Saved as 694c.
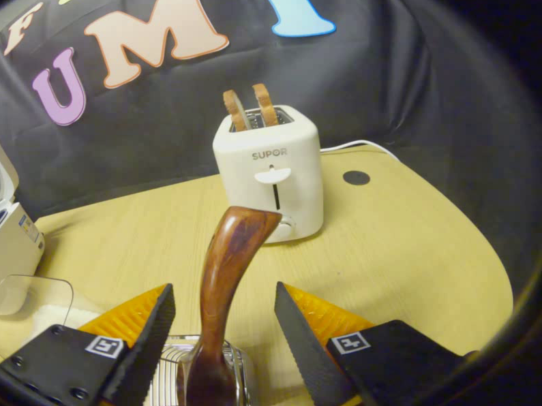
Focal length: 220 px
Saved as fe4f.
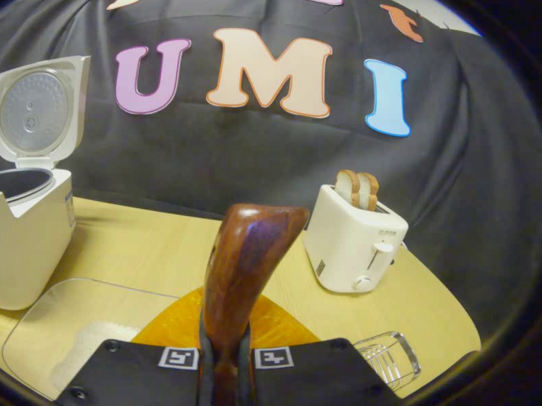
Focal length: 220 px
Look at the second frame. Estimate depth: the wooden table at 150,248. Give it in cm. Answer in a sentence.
Looking through the camera, the wooden table at 150,248 is about 37 centimeters away.
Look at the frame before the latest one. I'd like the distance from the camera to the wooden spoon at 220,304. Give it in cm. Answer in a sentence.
The distance between the camera and the wooden spoon at 220,304 comes out to 9 centimeters.
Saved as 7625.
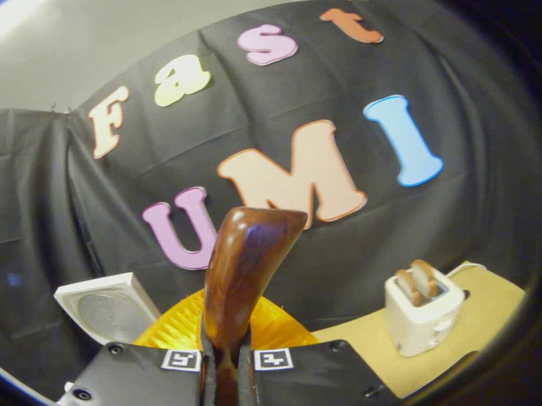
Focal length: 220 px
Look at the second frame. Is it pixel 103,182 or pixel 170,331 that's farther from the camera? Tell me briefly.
For pixel 103,182 versus pixel 170,331, the deeper object is pixel 103,182.
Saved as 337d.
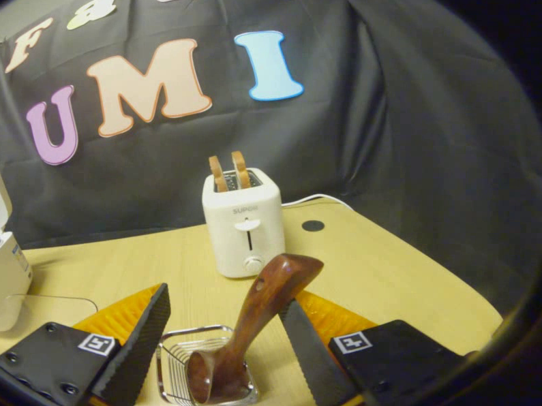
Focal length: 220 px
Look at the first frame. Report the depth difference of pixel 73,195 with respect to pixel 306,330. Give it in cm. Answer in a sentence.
Along the viewing axis, pixel 73,195 lies beyond pixel 306,330 by 45 centimeters.
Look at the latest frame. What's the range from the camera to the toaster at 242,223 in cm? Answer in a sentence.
The distance between the lens and the toaster at 242,223 is 32 centimeters.
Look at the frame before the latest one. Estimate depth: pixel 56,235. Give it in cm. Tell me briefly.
The distance from the camera to pixel 56,235 is 53 centimeters.
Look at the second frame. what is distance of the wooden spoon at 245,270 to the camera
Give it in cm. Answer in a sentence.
From where the picture was taken, the wooden spoon at 245,270 is about 7 centimeters away.
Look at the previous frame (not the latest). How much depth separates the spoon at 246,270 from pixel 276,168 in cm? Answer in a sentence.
The range offset of pixel 276,168 beyond the spoon at 246,270 is 56 centimeters.
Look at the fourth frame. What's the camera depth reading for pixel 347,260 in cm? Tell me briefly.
The distance from the camera to pixel 347,260 is 39 centimeters.
